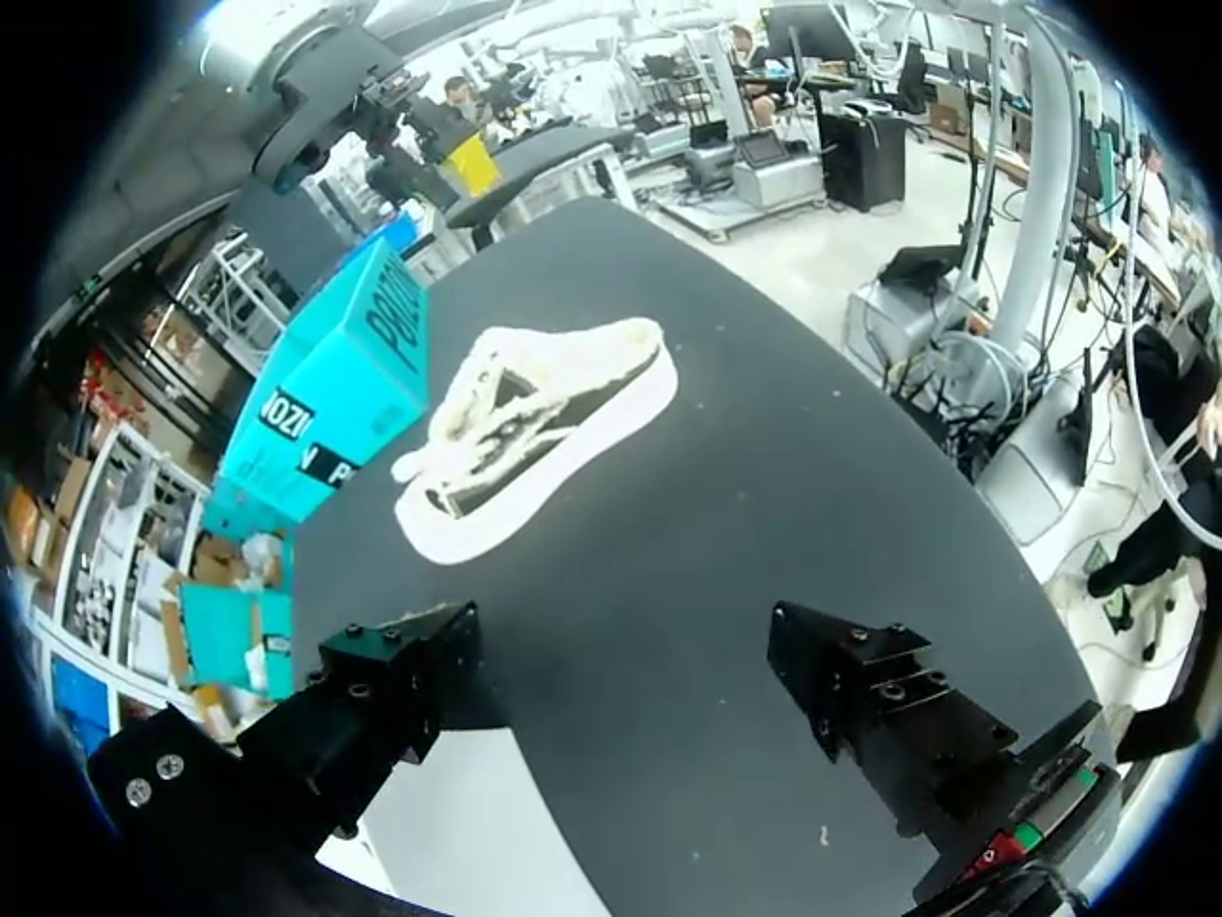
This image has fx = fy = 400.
### Hit the shoebox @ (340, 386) from its left side, as seen in the image: would it move toward the picture's middle? Format: JSON
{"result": "yes"}

### If the shoe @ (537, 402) were picked up and set down right beside the shoebox, would it have moved mostly toward the camera or away from the camera? Format: JSON
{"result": "away from the camera"}

### If the shoebox and the shoe were packed in a box in reverse order from how the photo shows them, which side would the shoe be on, left or right? Format: JSON
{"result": "left"}

### In a depth map from this camera where larger values mean farther, would the shoe have a smaller value than the shoebox? Format: JSON
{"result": "yes"}

